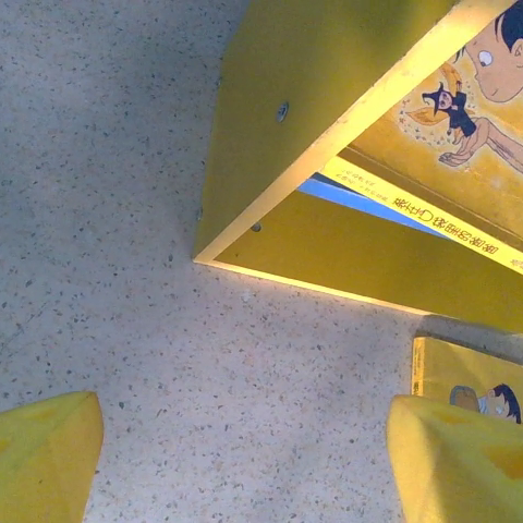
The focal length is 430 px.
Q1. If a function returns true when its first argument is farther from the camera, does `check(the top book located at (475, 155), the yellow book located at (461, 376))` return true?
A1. No.

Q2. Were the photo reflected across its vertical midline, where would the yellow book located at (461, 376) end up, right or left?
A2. Left.

